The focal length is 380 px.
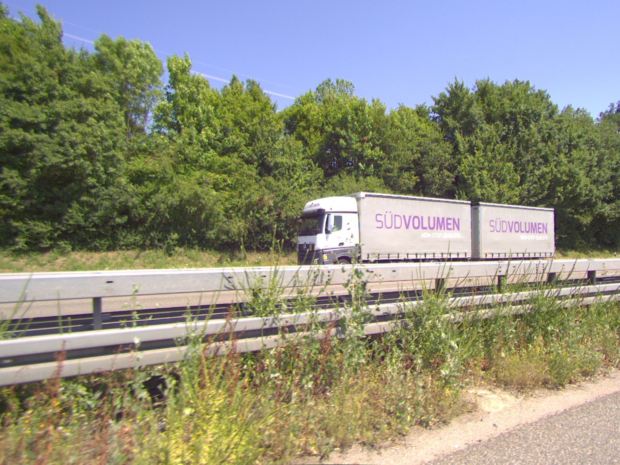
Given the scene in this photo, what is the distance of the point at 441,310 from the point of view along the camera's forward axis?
4.14 meters

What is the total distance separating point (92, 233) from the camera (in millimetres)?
23741

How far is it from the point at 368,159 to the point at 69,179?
23.6m

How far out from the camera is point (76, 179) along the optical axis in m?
22.2

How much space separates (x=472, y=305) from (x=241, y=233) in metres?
23.6

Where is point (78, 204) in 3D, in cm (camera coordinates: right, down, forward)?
(-1292, -148, 2228)

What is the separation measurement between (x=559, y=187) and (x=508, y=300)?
44286 mm

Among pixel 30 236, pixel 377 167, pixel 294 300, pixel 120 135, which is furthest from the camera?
pixel 377 167

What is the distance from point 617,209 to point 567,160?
36.7 ft

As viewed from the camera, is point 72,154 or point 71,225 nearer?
point 72,154

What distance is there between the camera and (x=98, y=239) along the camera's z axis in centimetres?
2320

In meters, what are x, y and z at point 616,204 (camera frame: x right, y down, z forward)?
(37.36, -3.28, 44.12)

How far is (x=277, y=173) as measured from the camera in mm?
29839

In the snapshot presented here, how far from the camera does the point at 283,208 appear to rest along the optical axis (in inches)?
1138

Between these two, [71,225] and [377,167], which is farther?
[377,167]

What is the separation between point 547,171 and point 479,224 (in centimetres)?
2466

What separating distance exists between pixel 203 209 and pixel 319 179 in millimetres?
11087

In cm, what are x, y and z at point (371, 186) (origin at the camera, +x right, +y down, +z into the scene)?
(513, -361, 3126)

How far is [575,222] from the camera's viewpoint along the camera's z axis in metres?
45.3

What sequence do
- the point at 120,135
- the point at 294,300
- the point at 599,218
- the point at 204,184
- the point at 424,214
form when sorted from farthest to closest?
the point at 599,218, the point at 204,184, the point at 120,135, the point at 424,214, the point at 294,300

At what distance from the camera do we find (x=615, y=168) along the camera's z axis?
44.9 m

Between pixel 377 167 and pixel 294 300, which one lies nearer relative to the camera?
pixel 294 300

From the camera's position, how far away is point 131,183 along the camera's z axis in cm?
2397
